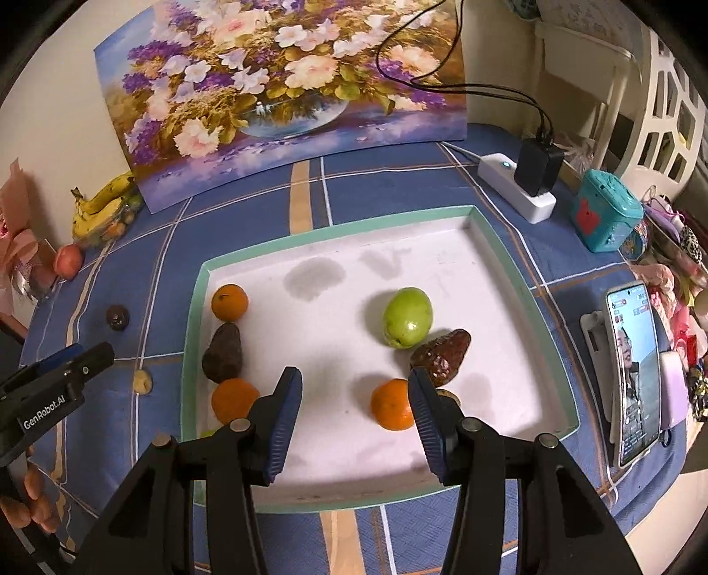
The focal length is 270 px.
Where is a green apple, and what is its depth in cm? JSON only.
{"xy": [409, 312], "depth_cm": 18.6}
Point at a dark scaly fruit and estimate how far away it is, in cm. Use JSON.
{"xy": [441, 356], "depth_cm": 17.2}
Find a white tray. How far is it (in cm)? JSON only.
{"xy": [321, 288], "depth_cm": 24.6}
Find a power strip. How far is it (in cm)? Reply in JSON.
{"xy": [498, 168], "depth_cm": 28.4}
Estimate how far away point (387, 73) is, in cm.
28.7
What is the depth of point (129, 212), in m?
0.376
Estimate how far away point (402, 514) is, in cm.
14.4
